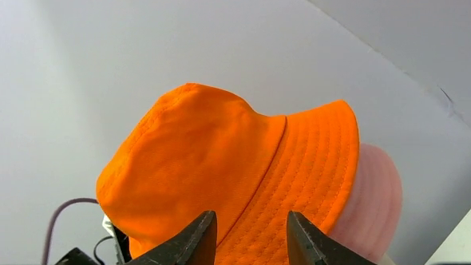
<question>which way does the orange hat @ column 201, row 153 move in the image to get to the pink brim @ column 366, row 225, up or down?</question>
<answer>down</answer>
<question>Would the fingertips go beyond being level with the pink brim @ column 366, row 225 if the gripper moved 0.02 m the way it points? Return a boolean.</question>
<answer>false</answer>
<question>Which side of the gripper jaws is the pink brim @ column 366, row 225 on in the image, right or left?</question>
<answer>right</answer>
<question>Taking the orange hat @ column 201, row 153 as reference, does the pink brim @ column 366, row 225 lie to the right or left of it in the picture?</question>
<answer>right</answer>
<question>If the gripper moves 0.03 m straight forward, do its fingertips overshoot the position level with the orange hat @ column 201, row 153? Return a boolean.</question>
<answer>false</answer>
